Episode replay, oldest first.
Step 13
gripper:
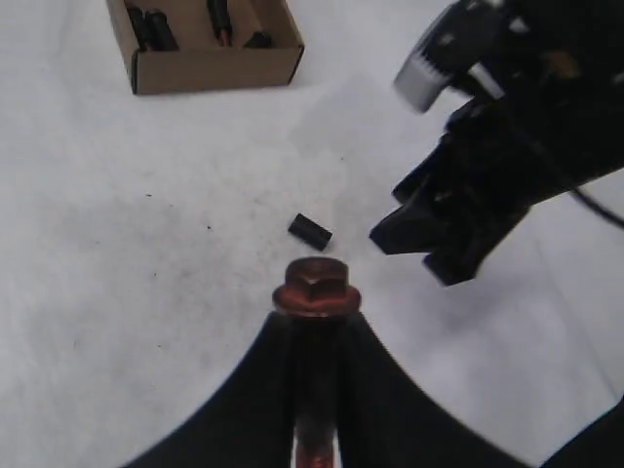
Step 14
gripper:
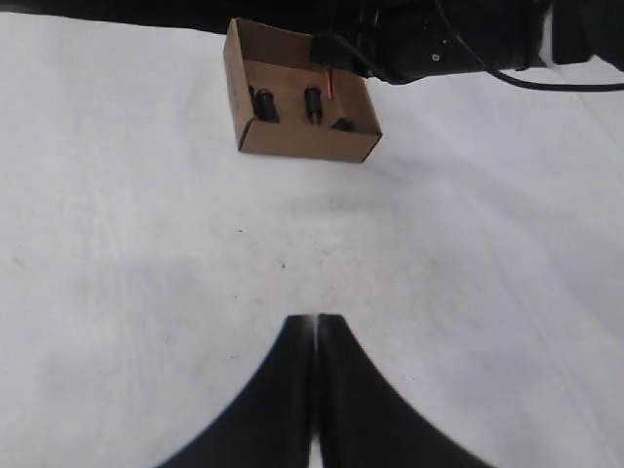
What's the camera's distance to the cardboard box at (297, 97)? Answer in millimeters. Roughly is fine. The cardboard box at (297, 97) sits about 586 mm away.
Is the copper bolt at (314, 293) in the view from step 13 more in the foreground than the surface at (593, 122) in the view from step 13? Yes.
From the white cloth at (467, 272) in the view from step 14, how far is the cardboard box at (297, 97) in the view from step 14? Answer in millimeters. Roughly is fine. I get 284 mm.
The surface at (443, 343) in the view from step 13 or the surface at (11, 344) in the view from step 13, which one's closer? Closer: the surface at (11, 344) in the view from step 13
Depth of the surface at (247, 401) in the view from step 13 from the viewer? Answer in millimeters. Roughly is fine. The depth is 77 mm.
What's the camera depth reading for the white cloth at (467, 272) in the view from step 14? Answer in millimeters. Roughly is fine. Maybe 525 mm.
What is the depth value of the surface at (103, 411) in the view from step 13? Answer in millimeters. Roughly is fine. Somewhere near 303 mm.
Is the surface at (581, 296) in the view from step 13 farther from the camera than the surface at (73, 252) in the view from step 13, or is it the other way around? The surface at (581, 296) in the view from step 13 is the more distant one.
